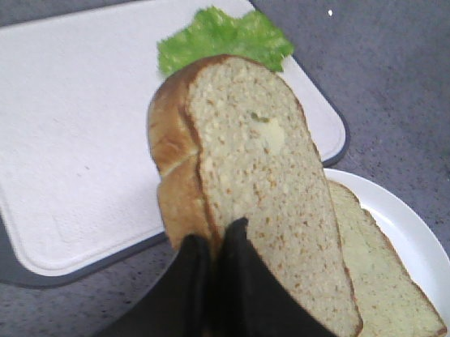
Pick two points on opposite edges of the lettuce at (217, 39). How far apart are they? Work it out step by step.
True size ~ 12.8 cm
Edge pixels: (158, 42), (284, 37)
Size in the image = sqrt((284 - 158)**2 + (42 - 37)**2) = 126 px
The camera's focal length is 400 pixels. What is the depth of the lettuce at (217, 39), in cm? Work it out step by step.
Depth = focal length * true size / size in the image = 400 * 12.8 / 126 = 40.6 cm
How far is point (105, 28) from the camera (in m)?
0.400
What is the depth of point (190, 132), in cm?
12.3
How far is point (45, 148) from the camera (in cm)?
32.0
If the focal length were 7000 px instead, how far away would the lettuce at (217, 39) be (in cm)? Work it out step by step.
Depth = focal length * true size / size in the image = 7000 * 12.8 / 126 = 711.1 cm
